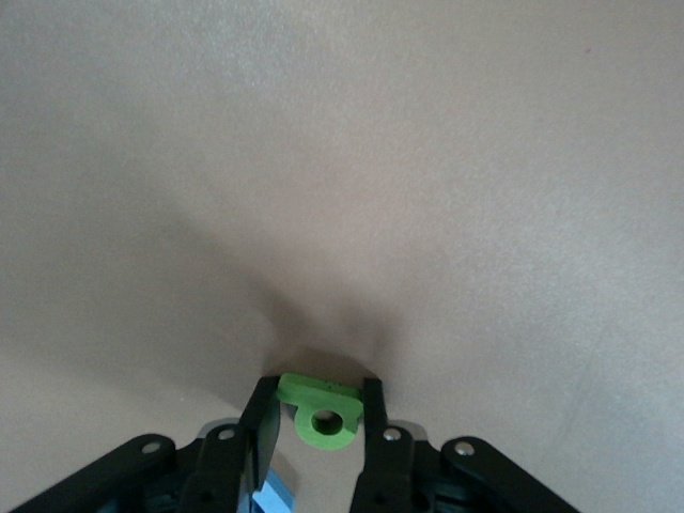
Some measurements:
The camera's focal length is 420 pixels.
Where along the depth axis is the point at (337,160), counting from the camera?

14 centimeters

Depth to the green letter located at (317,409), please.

15 centimeters

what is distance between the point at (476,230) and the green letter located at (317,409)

8 centimeters

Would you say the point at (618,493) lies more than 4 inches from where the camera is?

yes

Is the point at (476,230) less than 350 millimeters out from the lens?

yes

